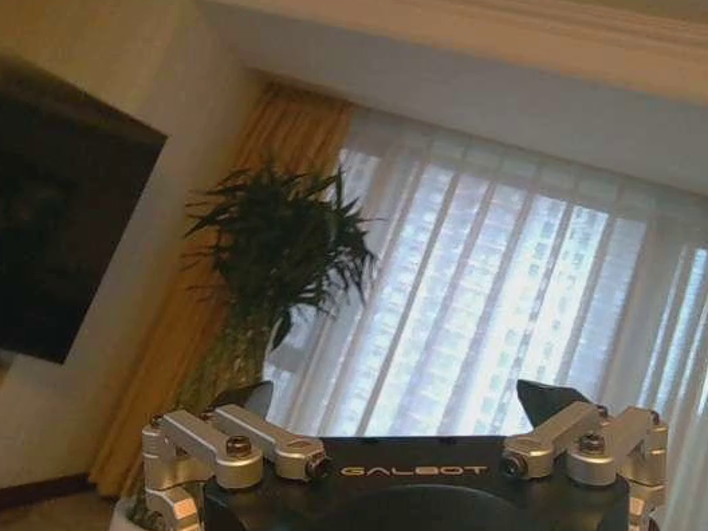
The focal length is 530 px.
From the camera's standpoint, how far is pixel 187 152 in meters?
2.519

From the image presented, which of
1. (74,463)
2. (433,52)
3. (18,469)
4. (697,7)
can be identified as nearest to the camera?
(697,7)

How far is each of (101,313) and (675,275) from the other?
259.4 centimetres

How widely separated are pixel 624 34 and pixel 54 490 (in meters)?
2.973

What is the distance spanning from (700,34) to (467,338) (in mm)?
1489

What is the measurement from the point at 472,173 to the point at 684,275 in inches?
42.84

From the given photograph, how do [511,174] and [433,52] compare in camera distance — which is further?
[511,174]

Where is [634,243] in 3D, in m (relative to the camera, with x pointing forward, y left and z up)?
(2.424, -1.314, 0.103)

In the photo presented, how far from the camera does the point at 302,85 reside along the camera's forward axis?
8.764 ft

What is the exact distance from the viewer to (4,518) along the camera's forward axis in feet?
7.066

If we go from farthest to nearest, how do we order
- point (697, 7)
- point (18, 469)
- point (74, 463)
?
point (74, 463) → point (18, 469) → point (697, 7)

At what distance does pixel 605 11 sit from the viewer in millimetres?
1697

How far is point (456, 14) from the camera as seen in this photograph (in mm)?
1869

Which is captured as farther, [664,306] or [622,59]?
[664,306]

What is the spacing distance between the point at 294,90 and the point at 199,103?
570mm

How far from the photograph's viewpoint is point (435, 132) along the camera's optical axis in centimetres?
277.8

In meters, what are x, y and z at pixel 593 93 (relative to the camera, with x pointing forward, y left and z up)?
(1.797, -0.826, 0.595)

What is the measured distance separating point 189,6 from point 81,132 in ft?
2.576

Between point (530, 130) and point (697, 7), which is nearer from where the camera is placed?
point (697, 7)

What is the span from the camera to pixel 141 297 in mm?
2566

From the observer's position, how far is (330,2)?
6.631 feet

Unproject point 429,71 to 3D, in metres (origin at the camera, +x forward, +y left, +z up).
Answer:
(2.080, -0.299, 0.764)

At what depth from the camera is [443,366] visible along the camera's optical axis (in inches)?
97.85
